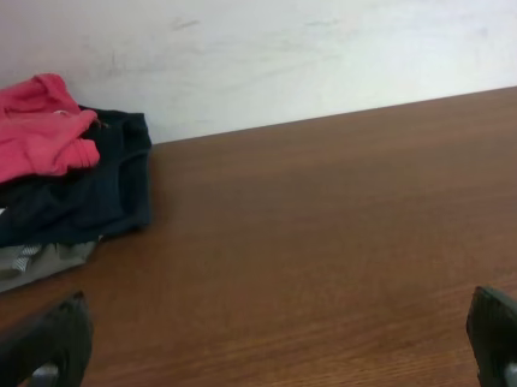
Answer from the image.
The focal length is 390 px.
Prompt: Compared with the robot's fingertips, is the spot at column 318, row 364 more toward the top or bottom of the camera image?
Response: Bottom.

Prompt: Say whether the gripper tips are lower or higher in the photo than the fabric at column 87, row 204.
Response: Lower.

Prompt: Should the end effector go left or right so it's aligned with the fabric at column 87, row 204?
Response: left

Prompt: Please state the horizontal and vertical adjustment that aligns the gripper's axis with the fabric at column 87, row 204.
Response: 18.8 cm left, 12.1 cm down.

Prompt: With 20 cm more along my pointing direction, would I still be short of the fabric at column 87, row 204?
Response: Yes.

